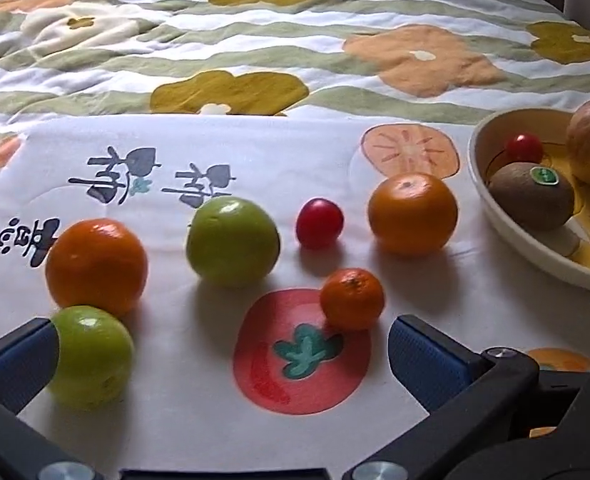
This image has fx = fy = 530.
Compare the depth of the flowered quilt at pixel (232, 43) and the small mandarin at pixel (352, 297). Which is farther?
the flowered quilt
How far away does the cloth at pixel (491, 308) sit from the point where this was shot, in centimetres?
31.7 cm
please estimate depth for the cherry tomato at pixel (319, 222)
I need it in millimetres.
339 mm
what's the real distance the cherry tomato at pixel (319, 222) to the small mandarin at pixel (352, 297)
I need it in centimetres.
6.7 cm
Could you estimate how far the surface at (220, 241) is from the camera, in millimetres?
297 mm
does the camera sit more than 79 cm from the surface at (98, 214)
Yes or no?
no
